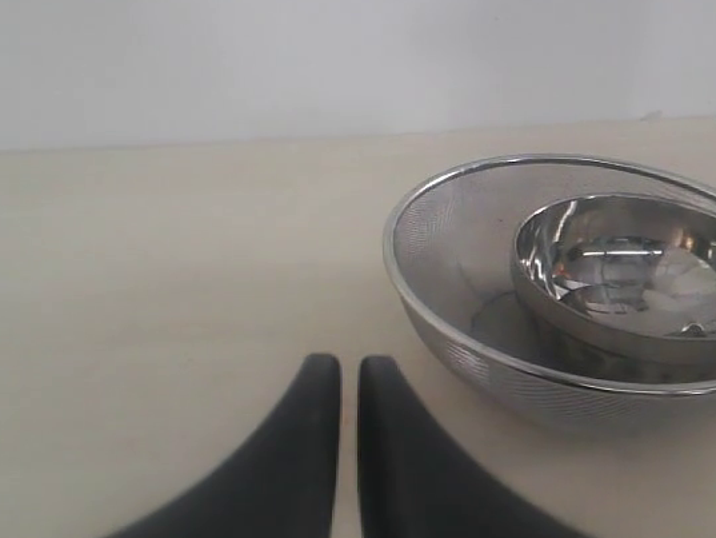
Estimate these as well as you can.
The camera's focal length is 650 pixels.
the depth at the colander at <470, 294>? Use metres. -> 0.440
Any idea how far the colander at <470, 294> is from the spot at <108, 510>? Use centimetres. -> 24.8
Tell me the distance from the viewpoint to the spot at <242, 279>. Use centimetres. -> 48.6
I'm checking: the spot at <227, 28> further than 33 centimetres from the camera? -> yes
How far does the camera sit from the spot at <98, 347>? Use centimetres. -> 42.7
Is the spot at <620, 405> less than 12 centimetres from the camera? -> no
